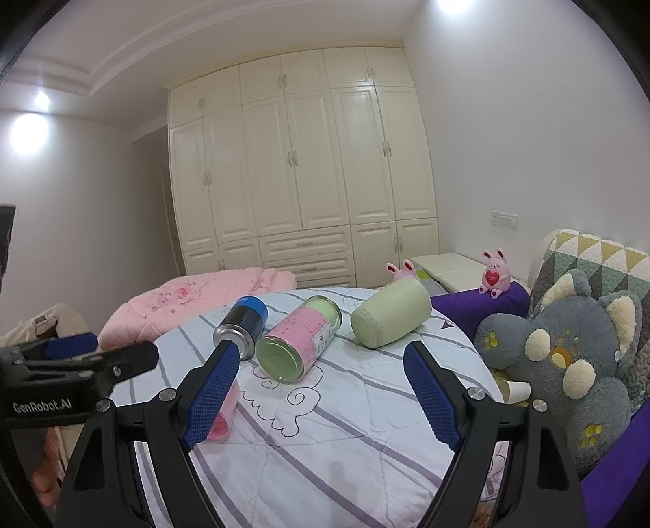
**Question:** How far does the spot at pixel (217, 291) sit from the spot at pixel (168, 220) in feet? Reply in plain English.
**Answer:** The spot at pixel (217, 291) lies at a distance from the spot at pixel (168, 220) of about 9.0 ft.

**Question:** Work out how far the spot at pixel (373, 76) is from the camera's viewpoint. (in feet) Reply in plain English.
**Answer:** From the viewpoint of this photo, the spot at pixel (373, 76) is 5.5 ft away.

**Question:** Checking: how far is the spot at pixel (373, 76) from the spot at pixel (372, 319) in feet? Reply in plain English.
**Answer:** As the crow flies, the spot at pixel (373, 76) to the spot at pixel (372, 319) is 7.6 ft.

**Question:** Give an estimate of the distance between the spot at pixel (471, 110) and the spot at pixel (325, 394). (in feet) Reply in plain English.
**Answer:** The distance separating the spot at pixel (471, 110) and the spot at pixel (325, 394) is roughly 5.5 ft.

**Question:** Would you say the spot at pixel (217, 291) lies more than 2 ft from where the camera is? Write 1 for yes and 0 for no.
**Answer:** 1

**Question:** What's the difference between how far the spot at pixel (410, 77) is and how far the spot at pixel (325, 394) is from the camera in feet? Reply in plain English.
**Answer:** The front-to-back separation from the spot at pixel (325, 394) back to the spot at pixel (410, 77) is 4.5 ft.

**Question:** For this photo, is the spot at pixel (372, 319) or the spot at pixel (168, 220) closer to the camera? Reply in plain English.
**Answer:** Of the spot at pixel (372, 319) and the spot at pixel (168, 220), the camera is closer to the spot at pixel (372, 319).

